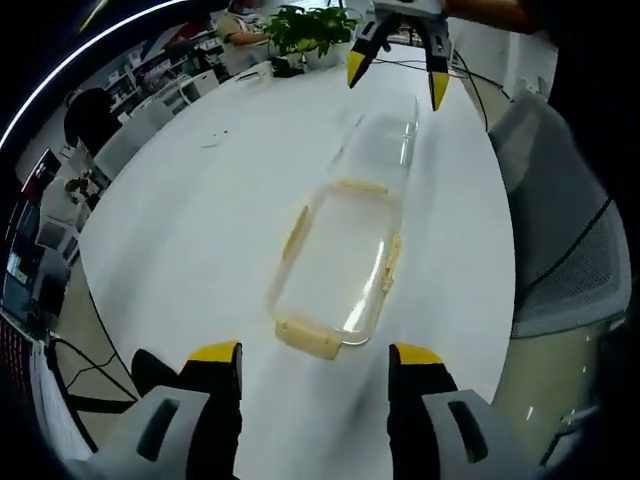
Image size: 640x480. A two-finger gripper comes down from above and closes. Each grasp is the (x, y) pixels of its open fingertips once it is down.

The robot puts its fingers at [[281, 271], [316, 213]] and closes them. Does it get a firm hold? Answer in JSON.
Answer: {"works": true}

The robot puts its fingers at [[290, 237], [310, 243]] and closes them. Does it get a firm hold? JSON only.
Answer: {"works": true}

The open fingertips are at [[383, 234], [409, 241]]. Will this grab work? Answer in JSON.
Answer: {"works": false, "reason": "slips"}

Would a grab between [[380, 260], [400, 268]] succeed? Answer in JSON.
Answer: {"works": true}

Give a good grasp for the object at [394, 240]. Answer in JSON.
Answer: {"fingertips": [[377, 256], [405, 263]]}

